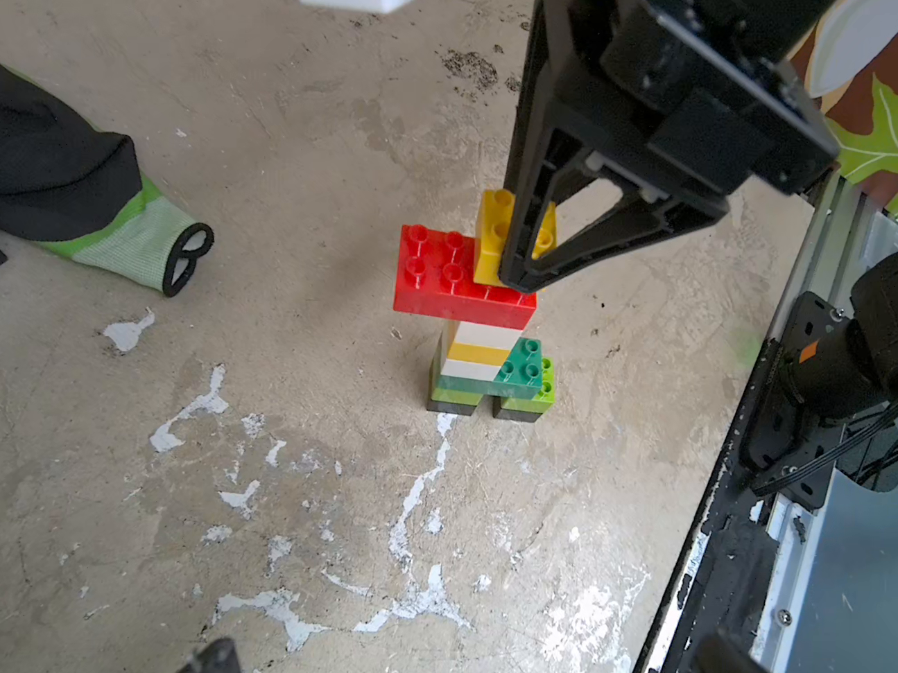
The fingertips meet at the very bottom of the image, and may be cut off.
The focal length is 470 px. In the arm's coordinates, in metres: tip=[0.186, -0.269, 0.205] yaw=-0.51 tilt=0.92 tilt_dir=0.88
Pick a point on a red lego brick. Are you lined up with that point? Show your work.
Red lego brick: pixel (441, 291)
Spot straight below the gripper: (398, 641)
Error right in the image ≈ 0.000 m
Error up in the image ≈ 0.132 m
Image right, in the arm's axes = (cos(yaw), sin(yaw)) = (cos(-0.51), sin(-0.51)) = (0.873, -0.488)
Image up, in the arm's axes = (-sin(yaw), cos(yaw)) = (0.488, 0.873)
Move = error right · image right + error up · image up = 0.000 · (0.873, -0.488) + 0.132 · (0.488, 0.873) = (0.064, 0.115) m
New position = tip + move = (0.186, -0.269) + (0.064, 0.115) = (0.250, -0.154) m
Length of the move = √(0.064² + 0.115²) = 0.132 m
Lined up (within 0.02 m)? 0.132 ≥ 0.02, so no
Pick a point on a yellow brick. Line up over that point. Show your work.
Yellow brick: pixel (496, 202)
Spot straight below the gripper: (398, 641)
Error right in the image ≈ 0.017 m
Error up in the image ≈ 0.155 m
Image right, in the arm's axes = (cos(yaw), sin(yaw)) = (cos(-0.51), sin(-0.51)) = (0.873, -0.488)
Image up, in the arm's axes = (-sin(yaw), cos(yaw)) = (0.488, 0.873)
Move = error right · image right + error up · image up = 0.017 · (0.873, -0.488) + 0.155 · (0.488, 0.873) = (0.090, 0.127) m
New position = tip + move = (0.186, -0.269) + (0.090, 0.127) = (0.276, -0.142) m
Length of the move = √(0.090² + 0.127²) = 0.156 m
Lined up already (within 0.02 m)? 0.156 ≥ 0.02, so no
